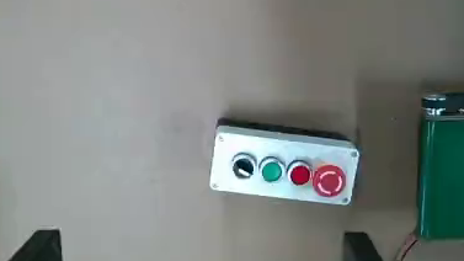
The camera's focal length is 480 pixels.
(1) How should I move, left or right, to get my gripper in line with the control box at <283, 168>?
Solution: Right.
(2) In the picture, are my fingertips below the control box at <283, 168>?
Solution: Yes.
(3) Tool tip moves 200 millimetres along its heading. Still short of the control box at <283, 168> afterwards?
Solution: Yes.
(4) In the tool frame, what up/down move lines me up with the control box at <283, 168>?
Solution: Down: 97 millimetres.
